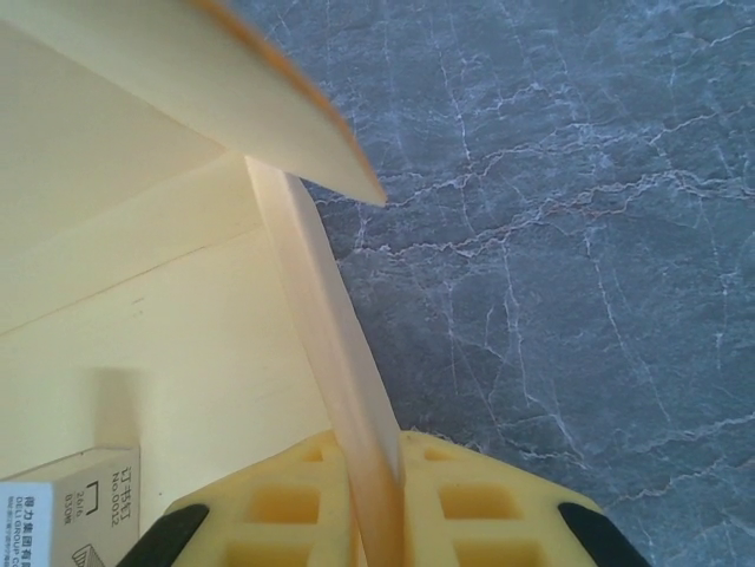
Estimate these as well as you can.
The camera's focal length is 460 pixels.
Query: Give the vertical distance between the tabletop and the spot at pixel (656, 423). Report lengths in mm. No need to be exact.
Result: 0
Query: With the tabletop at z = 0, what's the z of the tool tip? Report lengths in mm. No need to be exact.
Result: 29
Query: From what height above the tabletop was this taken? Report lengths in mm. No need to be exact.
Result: 125
